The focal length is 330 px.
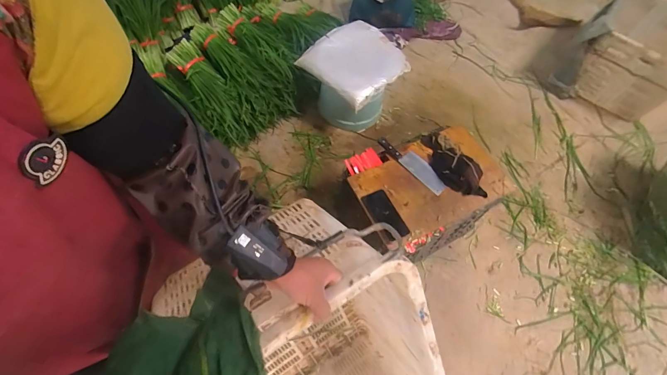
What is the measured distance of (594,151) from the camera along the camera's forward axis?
4.627 ft

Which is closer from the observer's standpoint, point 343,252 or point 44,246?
point 44,246

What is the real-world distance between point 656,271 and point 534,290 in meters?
0.496

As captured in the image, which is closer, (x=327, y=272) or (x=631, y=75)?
(x=327, y=272)

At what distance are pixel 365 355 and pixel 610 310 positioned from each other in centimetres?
90.1

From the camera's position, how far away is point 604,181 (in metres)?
1.396

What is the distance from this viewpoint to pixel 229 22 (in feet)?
4.474

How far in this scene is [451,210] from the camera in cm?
101.0

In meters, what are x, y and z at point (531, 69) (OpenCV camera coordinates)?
(0.959, -0.575, 1.614)

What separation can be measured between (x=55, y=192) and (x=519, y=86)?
1804 millimetres

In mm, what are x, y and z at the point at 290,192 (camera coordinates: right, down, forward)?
(-171, 19, 1338)

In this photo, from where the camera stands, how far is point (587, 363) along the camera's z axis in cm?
108.7

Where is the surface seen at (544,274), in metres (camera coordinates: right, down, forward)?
(0.769, 0.317, 1.213)

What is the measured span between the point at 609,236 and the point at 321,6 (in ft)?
5.876

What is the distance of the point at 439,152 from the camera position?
109.4 centimetres

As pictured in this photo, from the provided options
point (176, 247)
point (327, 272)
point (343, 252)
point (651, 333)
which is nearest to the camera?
point (327, 272)

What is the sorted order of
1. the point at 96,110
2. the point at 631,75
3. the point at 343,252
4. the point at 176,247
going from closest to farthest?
the point at 96,110
the point at 343,252
the point at 176,247
the point at 631,75

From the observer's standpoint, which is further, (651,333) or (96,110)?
(651,333)

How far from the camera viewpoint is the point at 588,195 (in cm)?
142.0

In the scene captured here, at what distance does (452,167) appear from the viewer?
104.8cm

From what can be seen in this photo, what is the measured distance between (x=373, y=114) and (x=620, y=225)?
1.106 m

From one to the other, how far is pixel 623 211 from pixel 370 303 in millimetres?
1228

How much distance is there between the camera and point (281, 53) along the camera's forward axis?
1.367 metres
